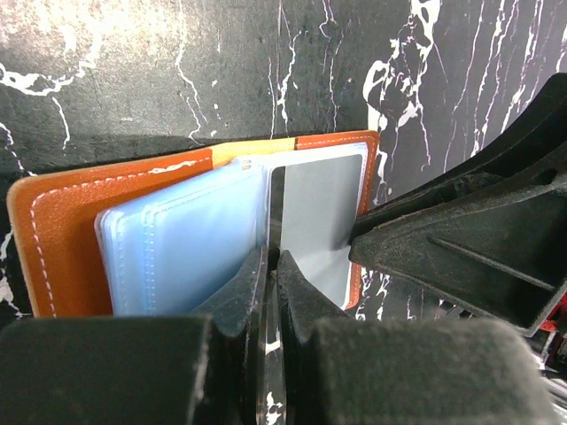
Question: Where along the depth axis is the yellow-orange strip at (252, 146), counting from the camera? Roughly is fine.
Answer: I'd estimate 13 cm.

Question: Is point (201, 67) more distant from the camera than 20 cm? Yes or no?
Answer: no

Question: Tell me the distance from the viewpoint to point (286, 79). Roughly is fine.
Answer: I'd estimate 14 cm.

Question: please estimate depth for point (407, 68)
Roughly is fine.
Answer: It's 18 cm away.

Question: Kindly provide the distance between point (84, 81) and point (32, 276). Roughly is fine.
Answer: Just about 5 cm.

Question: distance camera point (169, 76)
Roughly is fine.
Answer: It's 11 cm away.

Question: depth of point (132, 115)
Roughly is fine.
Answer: Maybe 10 cm.

